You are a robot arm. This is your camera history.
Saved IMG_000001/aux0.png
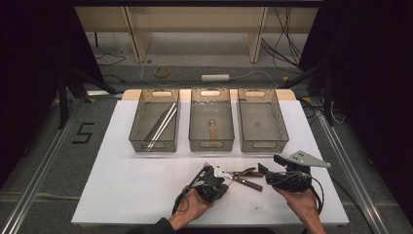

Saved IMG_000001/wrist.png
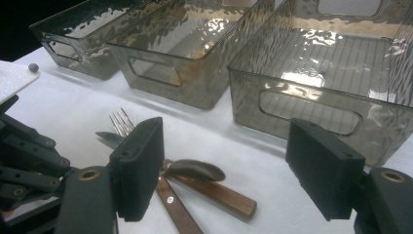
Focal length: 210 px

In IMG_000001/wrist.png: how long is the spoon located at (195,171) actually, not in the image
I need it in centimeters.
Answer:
5.7 centimeters.
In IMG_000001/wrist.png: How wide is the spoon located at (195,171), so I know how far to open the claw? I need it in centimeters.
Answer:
1.7 centimeters.
